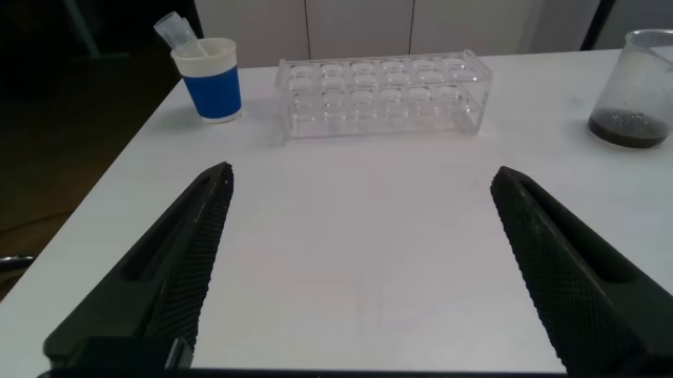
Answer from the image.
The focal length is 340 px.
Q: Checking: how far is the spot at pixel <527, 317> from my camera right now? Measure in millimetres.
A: 232 millimetres.
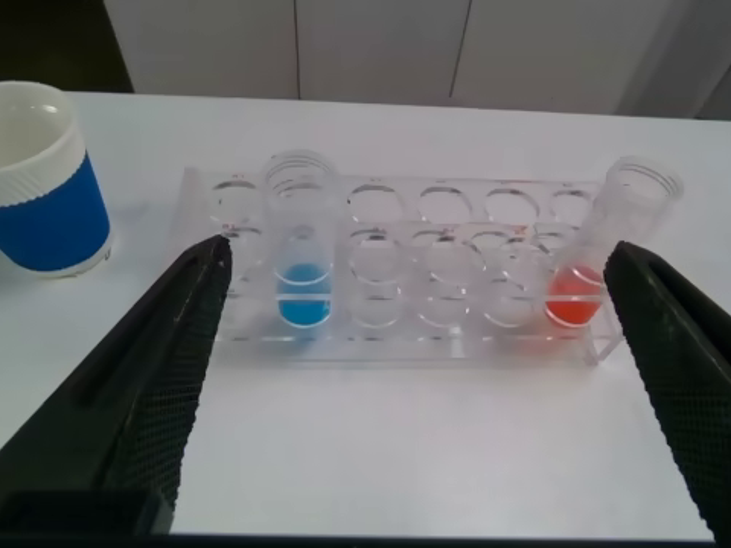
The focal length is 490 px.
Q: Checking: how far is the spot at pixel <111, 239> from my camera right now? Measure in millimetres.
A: 321 millimetres.
